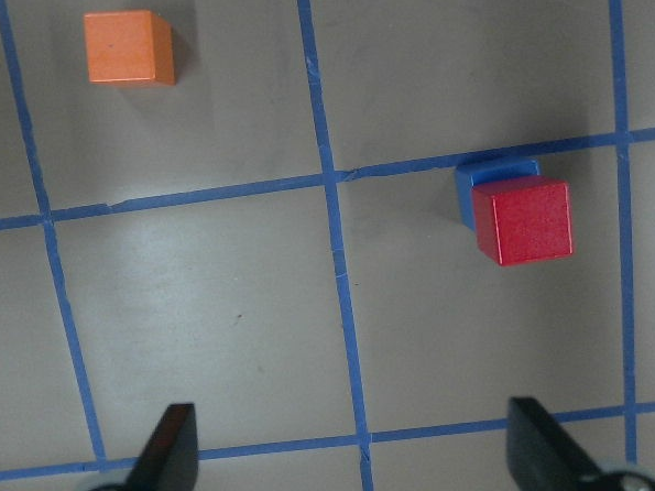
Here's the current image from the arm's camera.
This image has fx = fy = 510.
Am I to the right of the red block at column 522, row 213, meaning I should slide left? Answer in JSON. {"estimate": false}
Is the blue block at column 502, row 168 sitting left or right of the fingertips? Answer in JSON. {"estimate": "right"}
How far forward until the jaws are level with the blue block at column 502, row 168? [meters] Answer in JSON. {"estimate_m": 0.224}
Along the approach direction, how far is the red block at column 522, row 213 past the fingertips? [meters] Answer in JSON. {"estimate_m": 0.180}
